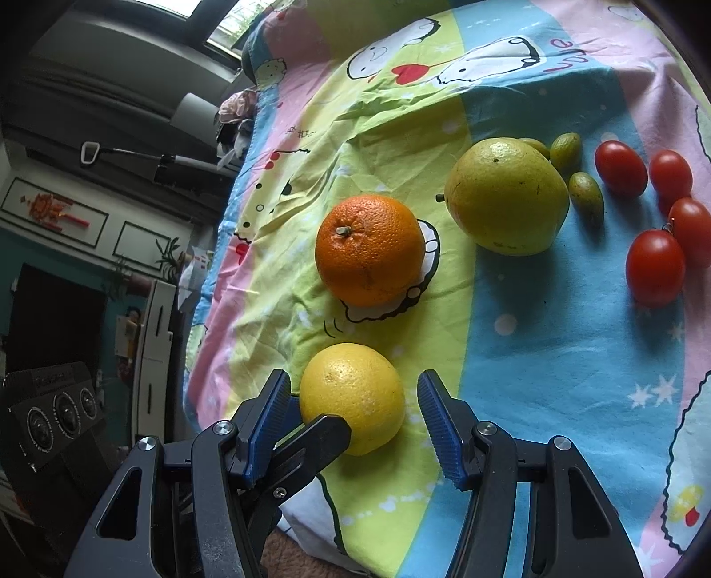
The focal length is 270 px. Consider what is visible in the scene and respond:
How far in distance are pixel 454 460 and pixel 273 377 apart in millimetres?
76

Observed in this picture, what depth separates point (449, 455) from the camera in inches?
2.73

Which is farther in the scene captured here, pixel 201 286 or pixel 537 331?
pixel 201 286

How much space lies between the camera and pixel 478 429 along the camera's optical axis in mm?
72

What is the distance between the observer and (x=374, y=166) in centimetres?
18.8

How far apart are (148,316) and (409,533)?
7.169 feet

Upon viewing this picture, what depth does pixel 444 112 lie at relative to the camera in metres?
0.15

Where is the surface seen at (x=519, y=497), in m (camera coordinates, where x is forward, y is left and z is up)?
(0.085, -0.076, -0.088)

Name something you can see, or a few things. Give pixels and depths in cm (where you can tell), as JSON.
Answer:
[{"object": "orange", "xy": [369, 249], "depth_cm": 13.0}, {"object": "tomatoes", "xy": [655, 266]}, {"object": "round yellow citrus fruit", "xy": [351, 396], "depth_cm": 11.2}, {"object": "pear", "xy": [507, 195], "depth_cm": 8.5}]

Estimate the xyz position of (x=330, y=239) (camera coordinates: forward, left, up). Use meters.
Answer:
(0.140, 0.012, 0.034)

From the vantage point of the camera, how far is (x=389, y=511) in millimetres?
109

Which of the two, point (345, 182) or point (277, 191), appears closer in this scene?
point (345, 182)

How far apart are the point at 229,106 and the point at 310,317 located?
70.9cm

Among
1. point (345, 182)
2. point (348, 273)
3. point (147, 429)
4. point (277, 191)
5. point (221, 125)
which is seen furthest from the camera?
point (147, 429)

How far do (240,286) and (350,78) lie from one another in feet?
1.10

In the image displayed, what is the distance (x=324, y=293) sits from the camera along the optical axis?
173mm

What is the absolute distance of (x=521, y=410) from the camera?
0.10 m

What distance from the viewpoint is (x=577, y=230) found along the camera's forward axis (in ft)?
0.33
